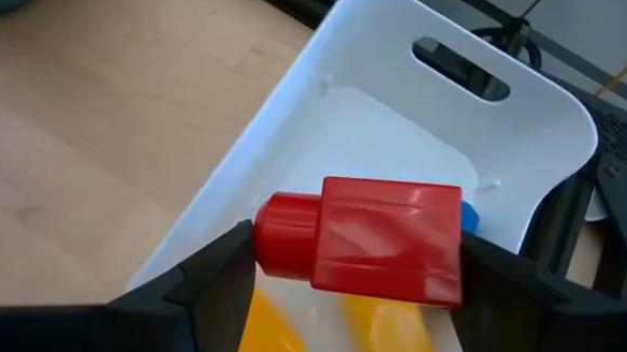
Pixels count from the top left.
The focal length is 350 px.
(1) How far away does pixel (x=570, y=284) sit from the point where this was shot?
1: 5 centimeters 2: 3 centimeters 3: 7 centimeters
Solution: 3: 7 centimeters
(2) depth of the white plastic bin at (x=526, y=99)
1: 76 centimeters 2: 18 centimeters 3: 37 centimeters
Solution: 2: 18 centimeters
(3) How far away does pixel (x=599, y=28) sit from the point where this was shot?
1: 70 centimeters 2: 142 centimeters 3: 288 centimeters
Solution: 2: 142 centimeters
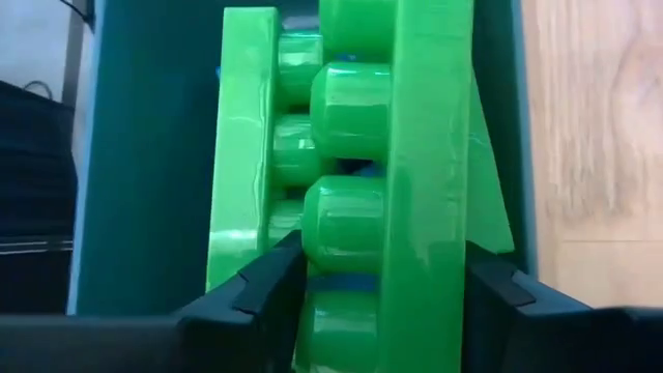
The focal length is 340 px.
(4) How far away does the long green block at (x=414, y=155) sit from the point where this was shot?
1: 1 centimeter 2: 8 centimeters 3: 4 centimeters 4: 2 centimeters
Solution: 2: 8 centimeters
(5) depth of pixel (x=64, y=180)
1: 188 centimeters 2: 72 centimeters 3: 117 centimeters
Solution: 3: 117 centimeters
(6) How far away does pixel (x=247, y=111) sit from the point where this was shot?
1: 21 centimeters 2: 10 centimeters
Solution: 2: 10 centimeters
